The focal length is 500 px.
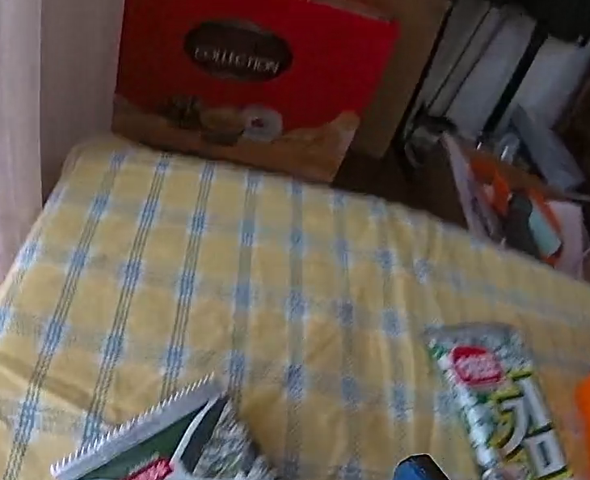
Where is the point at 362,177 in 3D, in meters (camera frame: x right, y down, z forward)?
(0.097, -0.089, 0.703)

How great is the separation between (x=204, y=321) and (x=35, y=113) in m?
0.149

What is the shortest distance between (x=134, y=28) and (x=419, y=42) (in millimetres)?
358

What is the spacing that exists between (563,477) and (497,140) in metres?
0.870

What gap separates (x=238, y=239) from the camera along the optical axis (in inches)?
11.22

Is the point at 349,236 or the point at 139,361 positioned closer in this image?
the point at 139,361

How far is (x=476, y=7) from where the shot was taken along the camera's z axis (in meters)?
0.907

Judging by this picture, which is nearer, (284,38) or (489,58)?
(284,38)

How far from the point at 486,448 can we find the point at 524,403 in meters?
0.048

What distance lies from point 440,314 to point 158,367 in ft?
0.570

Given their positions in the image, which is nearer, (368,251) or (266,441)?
(266,441)

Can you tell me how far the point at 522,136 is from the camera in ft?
3.397

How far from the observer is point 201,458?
17.5 cm

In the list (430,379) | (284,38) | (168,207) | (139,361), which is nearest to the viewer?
(139,361)

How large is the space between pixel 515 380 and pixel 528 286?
0.110 metres

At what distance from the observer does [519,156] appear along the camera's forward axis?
3.379 ft

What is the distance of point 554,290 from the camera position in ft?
1.199

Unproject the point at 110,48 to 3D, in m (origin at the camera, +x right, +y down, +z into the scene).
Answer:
(-0.147, -0.168, 0.384)

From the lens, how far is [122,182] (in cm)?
29.1

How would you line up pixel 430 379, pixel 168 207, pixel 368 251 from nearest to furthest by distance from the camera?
pixel 430 379 → pixel 168 207 → pixel 368 251

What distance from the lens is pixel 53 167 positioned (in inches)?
11.92

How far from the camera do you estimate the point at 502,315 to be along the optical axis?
320mm

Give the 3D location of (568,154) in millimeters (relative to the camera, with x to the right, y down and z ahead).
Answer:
(598, -200, 955)
